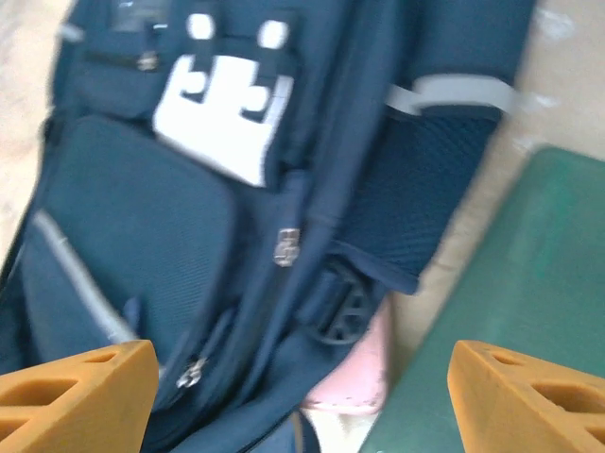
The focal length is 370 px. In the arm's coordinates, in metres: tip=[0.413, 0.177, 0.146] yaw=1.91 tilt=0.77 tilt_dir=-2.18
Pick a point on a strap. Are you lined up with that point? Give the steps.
Strap: pixel (440, 89)
Where the gripper would land if lowered straight down: (421, 312)
Error right in the image ≈ 0.027 m
Error up in the image ≈ 0.093 m
Image right, in the arm's axes = (cos(yaw), sin(yaw)) = (cos(1.91), sin(1.91)) = (-0.333, 0.943)
Image up, in the arm's axes = (-sin(yaw), cos(yaw)) = (-0.943, -0.333)
Move = error right · image right + error up · image up = 0.027 · (-0.333, 0.943) + 0.093 · (-0.943, -0.333) = (-0.097, -0.006) m
Target = tip + move = (0.413, 0.177) + (-0.097, -0.006) = (0.316, 0.171) m
Distance to move = √((-0.097)² + (-0.006)²) = 0.097 m
Lined up (within 0.02 m)? 0.097 ≥ 0.02, so no
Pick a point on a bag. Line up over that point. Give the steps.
Bag: pixel (233, 202)
Where the gripper would land if lowered straight down: (421, 312)
Error right in the image ≈ -0.077 m
Error up in the image ≈ 0.058 m
Image right, in the arm's axes = (cos(yaw), sin(yaw)) = (cos(1.91), sin(1.91)) = (-0.333, 0.943)
Image up, in the arm's axes = (-sin(yaw), cos(yaw)) = (-0.943, -0.333)
Move = error right · image right + error up · image up = -0.077 · (-0.333, 0.943) + 0.058 · (-0.943, -0.333) = (-0.029, -0.092) m
Target = tip + move = (0.413, 0.177) + (-0.029, -0.092) = (0.384, 0.085) m
Distance to move = √((-0.029)² + (-0.092)²) = 0.096 m
Lined up before the move (within 0.02 m)? 0.096 ≥ 0.02, so no
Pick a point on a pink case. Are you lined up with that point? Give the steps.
Pink case: pixel (355, 389)
Where the gripper would land if lowered straight down: (421, 312)
Error right in the image ≈ -0.030 m
Error up in the image ≈ -0.039 m
Image right, in the arm's axes = (cos(yaw), sin(yaw)) = (cos(1.91), sin(1.91)) = (-0.333, 0.943)
Image up, in the arm's axes = (-sin(yaw), cos(yaw)) = (-0.943, -0.333)
Move = error right · image right + error up · image up = -0.030 · (-0.333, 0.943) + (-0.039) · (-0.943, -0.333) = (0.047, -0.015) m
Target = tip + move = (0.413, 0.177) + (0.047, -0.015) = (0.460, 0.162) m
Distance to move = √(0.047² + (-0.015)²) = 0.049 m
Lined up (within 0.02 m)? 0.049 ≥ 0.02, so no
